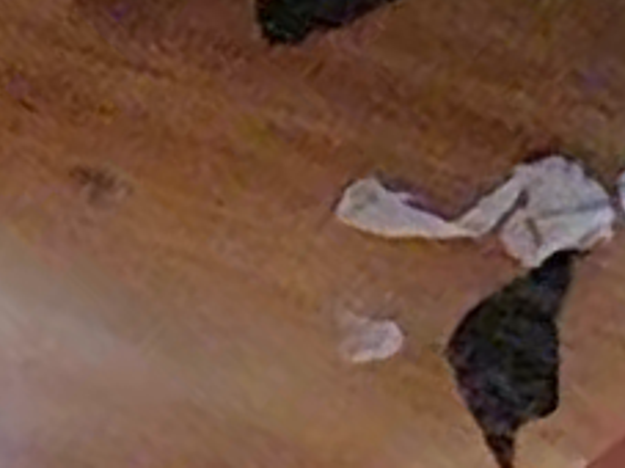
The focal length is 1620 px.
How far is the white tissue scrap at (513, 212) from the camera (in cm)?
61.1
